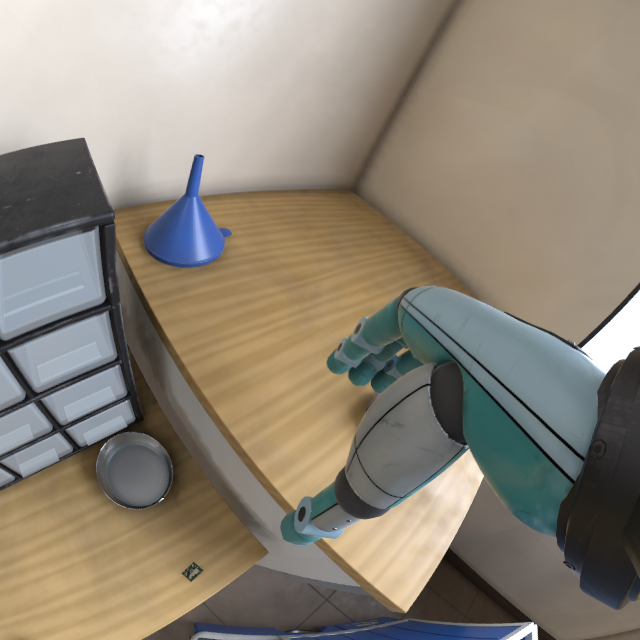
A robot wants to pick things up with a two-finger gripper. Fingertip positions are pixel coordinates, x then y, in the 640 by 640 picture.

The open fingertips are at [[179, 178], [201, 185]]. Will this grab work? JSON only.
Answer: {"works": true}

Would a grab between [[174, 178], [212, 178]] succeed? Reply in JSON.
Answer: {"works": true}

